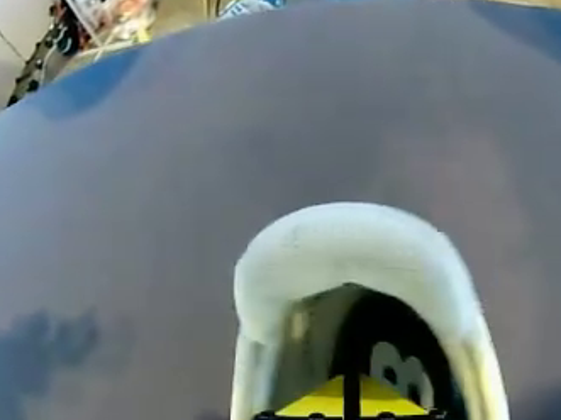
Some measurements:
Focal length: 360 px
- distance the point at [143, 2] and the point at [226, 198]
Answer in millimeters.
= 1959
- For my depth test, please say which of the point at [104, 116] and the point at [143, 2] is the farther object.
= point at [143, 2]
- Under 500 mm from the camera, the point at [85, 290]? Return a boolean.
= true
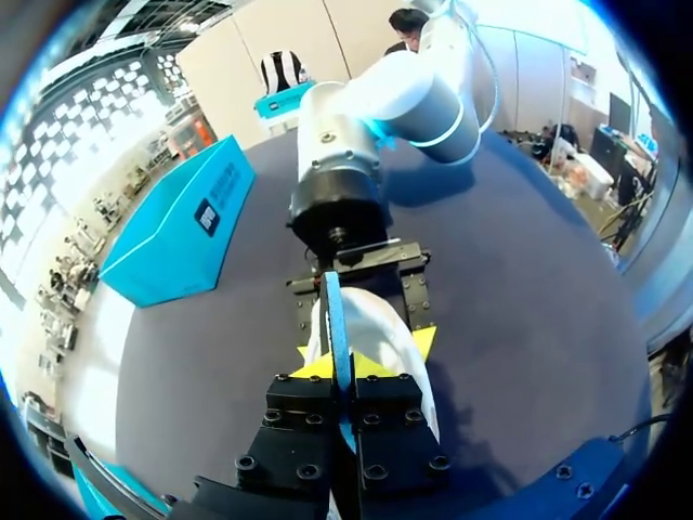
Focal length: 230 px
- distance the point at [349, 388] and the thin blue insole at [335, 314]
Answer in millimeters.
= 36
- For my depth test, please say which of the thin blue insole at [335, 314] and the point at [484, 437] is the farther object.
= point at [484, 437]
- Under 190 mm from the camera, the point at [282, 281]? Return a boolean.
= false
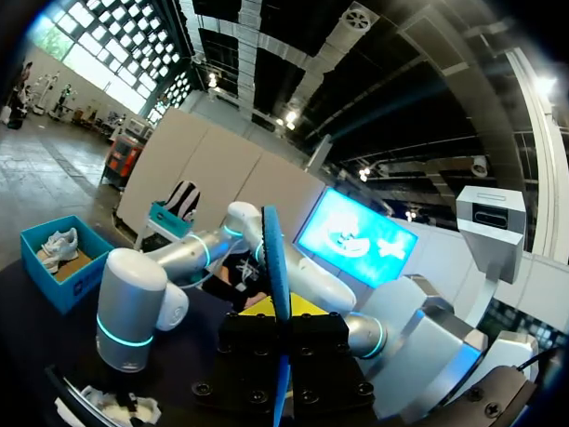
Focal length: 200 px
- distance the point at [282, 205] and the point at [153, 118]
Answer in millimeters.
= 6274
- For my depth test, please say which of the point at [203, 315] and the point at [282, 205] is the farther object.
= point at [282, 205]
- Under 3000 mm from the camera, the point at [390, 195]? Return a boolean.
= false
